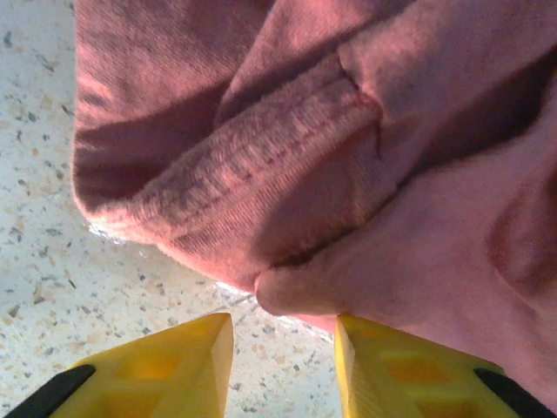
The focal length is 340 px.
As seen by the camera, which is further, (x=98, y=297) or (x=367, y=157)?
(x=98, y=297)

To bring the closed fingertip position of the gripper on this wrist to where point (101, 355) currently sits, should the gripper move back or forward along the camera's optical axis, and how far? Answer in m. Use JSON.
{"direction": "back", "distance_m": 0.025}

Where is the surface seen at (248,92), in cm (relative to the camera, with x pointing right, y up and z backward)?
(-0.7, 2.6, -7.6)

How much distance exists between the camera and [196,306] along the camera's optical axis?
110 mm

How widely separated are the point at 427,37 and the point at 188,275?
0.089 metres

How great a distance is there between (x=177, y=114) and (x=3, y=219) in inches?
2.32

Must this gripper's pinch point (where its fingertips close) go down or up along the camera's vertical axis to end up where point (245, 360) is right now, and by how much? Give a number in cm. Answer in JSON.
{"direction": "down", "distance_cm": 1.9}

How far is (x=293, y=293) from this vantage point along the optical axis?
0.089 metres

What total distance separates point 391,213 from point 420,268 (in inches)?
0.90

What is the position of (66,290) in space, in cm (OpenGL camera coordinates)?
(-6.5, -2.5, -10.4)

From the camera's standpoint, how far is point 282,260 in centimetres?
8.8

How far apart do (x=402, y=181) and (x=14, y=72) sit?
100 mm

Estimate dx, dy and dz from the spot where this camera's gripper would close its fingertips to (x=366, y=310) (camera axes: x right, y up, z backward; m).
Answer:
(0.024, 0.005, -0.005)

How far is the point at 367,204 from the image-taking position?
8.1cm

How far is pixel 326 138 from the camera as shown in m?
0.069

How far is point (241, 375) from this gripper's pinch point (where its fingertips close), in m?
0.041

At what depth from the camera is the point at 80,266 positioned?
102 mm

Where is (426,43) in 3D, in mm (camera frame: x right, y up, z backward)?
(29, 32, -65)

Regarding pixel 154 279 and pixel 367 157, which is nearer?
pixel 367 157

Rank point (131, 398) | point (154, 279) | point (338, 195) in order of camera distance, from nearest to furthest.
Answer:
point (131, 398) < point (338, 195) < point (154, 279)

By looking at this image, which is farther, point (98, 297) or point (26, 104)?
point (98, 297)

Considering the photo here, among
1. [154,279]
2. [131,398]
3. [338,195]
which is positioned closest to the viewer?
[131,398]

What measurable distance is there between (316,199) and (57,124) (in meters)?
0.070

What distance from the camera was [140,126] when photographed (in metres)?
0.086

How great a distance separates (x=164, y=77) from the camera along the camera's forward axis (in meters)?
0.079

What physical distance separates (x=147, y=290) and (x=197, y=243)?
38 millimetres

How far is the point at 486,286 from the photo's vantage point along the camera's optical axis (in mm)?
103
